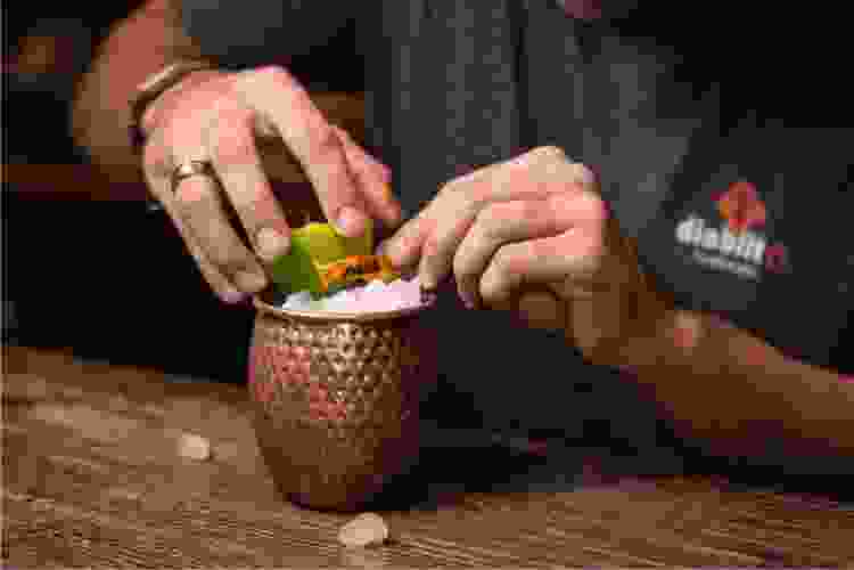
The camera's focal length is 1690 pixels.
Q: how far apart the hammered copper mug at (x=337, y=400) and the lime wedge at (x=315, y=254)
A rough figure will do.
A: 8 cm
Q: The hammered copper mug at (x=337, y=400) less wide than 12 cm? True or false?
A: true
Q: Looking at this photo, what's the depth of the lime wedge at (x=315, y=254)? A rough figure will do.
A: 82 cm
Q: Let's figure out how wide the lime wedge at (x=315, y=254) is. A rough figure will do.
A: 3 cm
